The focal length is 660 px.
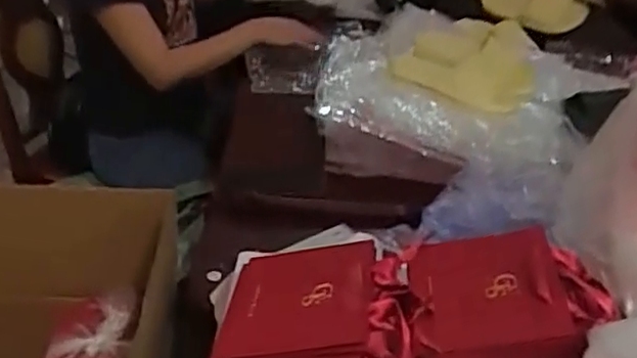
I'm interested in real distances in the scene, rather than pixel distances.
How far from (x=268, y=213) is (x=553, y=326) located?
0.530 m

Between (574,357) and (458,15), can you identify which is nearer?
(574,357)

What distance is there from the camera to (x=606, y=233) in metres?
0.667

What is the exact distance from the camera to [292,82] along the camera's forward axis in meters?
1.368

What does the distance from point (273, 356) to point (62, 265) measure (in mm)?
468

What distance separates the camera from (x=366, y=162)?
111.9 cm

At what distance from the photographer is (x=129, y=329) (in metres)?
0.856

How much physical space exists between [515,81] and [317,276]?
0.852m

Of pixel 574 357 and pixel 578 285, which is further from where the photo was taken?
pixel 578 285

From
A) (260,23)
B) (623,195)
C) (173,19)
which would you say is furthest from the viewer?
(173,19)

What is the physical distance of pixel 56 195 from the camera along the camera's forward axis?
86.6 centimetres

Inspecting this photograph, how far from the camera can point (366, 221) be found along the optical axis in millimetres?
966

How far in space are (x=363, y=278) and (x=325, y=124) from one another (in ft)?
1.896

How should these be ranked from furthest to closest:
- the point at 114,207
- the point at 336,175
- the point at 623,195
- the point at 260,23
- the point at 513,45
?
the point at 260,23
the point at 513,45
the point at 336,175
the point at 114,207
the point at 623,195

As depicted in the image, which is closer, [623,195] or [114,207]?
[623,195]

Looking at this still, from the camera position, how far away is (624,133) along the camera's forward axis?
0.621 meters

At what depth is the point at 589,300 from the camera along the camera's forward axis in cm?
64.1

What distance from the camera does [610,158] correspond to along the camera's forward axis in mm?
637

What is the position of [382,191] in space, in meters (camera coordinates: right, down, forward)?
(0.110, 0.022, 1.128)

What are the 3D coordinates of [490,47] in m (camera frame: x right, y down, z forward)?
(0.341, -0.261, 1.313)

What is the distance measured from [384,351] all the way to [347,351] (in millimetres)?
42

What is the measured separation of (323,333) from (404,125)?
55.7cm

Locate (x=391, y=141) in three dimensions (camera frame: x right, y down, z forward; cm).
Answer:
(12.0, -6.2, 108.8)
